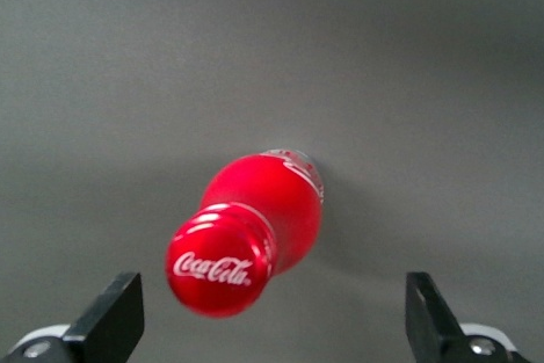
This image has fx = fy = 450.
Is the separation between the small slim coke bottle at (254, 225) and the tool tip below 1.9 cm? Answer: no
